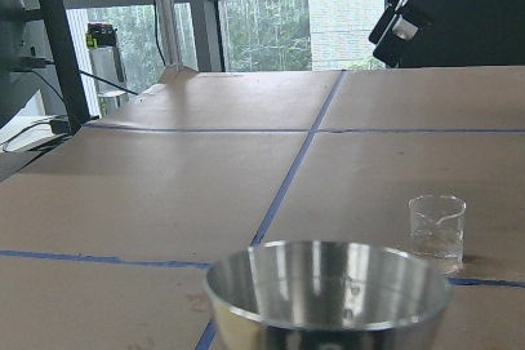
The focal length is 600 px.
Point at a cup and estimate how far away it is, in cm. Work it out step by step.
Pixel: (437, 231)
Endpoints: (409, 233), (463, 234)
Span in the image = sqrt((463 - 409)^2 + (234 - 233)^2) = 54 px
Real span ≈ 4.9 cm
Depth = focal length * real span / span in the image = 600 * 4.9 / 54 = 54.4 cm
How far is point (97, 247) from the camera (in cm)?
63.7
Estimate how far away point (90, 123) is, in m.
1.062
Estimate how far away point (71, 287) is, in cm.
56.8
